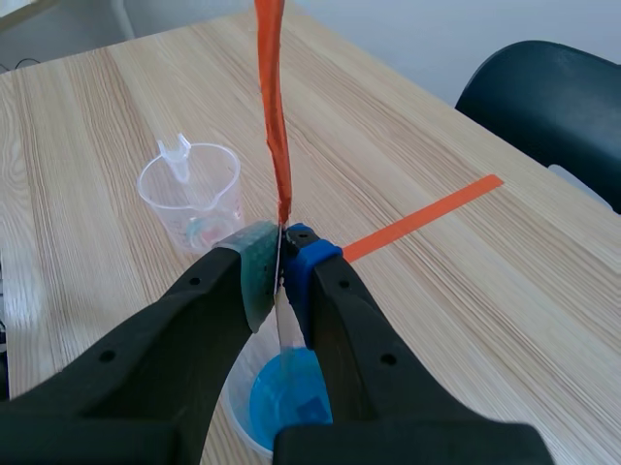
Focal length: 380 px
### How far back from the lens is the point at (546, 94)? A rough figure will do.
0.52 m

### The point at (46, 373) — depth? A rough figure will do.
0.32 m

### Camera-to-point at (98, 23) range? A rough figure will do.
1.16 m

